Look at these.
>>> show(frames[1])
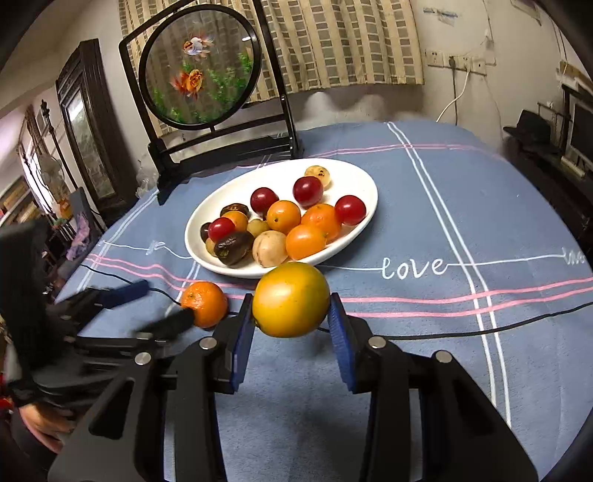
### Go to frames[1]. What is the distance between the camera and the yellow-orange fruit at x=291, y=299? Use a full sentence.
The yellow-orange fruit at x=291, y=299 sits 10.0 centimeters from the camera.

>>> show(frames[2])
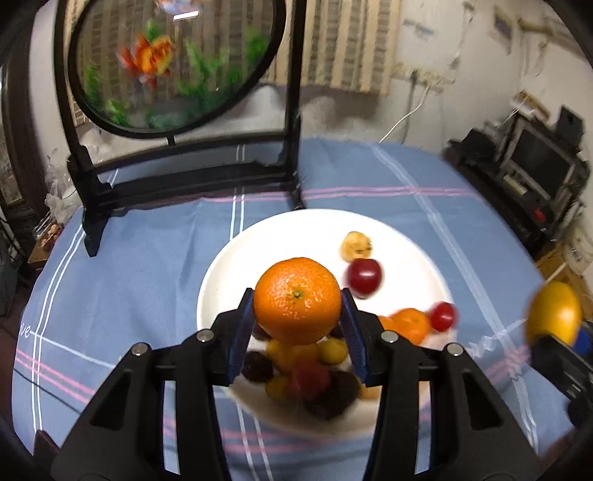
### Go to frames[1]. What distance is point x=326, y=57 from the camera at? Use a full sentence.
The distance between the lens and point x=326, y=57 is 69.0 centimeters.

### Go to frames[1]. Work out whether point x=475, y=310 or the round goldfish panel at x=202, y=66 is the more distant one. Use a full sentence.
Seen from the camera, of point x=475, y=310 and the round goldfish panel at x=202, y=66 the further one is the round goldfish panel at x=202, y=66.

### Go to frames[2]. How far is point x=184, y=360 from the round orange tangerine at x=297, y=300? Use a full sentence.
From point x=184, y=360 to the round orange tangerine at x=297, y=300 it is 5.3 centimeters.

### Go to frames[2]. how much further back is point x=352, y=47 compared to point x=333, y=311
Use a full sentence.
The extra depth of point x=352, y=47 over point x=333, y=311 is 46.4 centimeters.

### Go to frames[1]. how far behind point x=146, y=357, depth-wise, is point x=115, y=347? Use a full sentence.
From the viewpoint, point x=115, y=347 is farther than point x=146, y=357 by approximately 2.3 centimeters.

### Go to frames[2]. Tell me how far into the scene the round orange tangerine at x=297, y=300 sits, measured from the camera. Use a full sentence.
The round orange tangerine at x=297, y=300 is at a depth of 9.6 centimeters.

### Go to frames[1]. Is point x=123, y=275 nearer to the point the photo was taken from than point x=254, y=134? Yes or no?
yes

